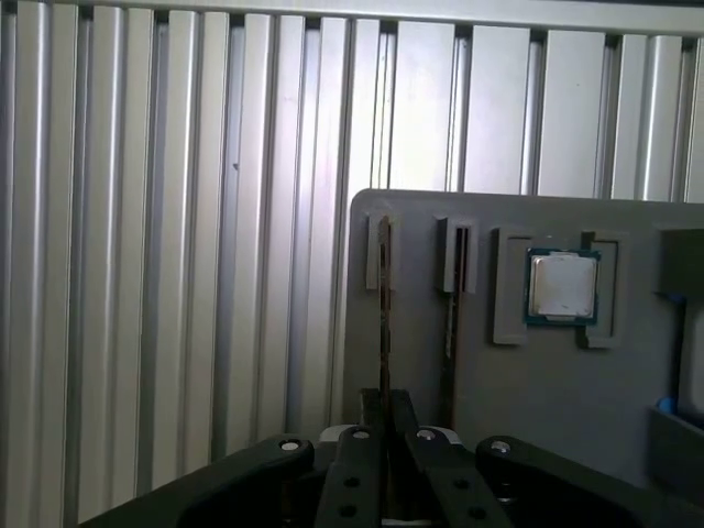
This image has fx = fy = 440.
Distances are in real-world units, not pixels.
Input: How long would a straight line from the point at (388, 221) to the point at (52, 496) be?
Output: 23.3 cm
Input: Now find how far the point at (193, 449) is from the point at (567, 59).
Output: 28.6 cm
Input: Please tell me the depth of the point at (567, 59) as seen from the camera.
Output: 22.5 cm
